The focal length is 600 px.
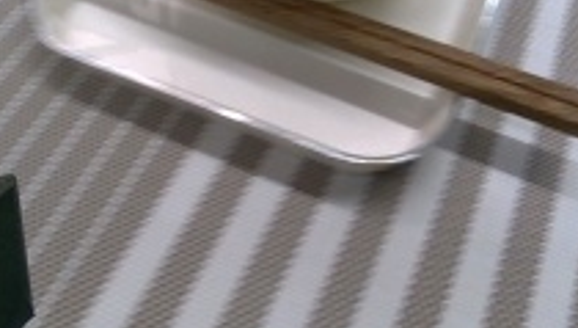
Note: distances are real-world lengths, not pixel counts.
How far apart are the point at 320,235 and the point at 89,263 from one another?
2.72 inches

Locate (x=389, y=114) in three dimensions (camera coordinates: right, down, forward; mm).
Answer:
(34, -17, 206)

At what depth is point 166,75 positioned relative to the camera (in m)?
0.208

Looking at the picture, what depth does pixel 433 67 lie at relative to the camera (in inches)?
7.37

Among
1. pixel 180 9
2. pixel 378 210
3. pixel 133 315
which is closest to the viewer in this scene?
pixel 133 315

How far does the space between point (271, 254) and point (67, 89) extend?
9.3 centimetres

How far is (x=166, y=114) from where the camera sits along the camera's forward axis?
0.663 ft

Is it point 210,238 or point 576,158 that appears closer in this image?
point 210,238

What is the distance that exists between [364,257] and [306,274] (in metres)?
0.018

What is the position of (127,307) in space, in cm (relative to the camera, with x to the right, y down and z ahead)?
(-4.6, 4.1, 16.7)

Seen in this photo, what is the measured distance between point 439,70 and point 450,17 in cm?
5.3

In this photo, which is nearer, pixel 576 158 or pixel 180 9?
pixel 576 158

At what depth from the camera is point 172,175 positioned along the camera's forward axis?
0.623 ft

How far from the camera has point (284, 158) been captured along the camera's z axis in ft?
0.644

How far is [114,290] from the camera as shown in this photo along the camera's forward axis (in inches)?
6.67

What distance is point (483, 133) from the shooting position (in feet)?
0.676

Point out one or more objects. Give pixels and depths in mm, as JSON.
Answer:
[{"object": "striped placemat", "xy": [227, 288], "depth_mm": 172}, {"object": "white tray", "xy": [227, 73], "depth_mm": 211}]

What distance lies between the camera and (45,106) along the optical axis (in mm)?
200
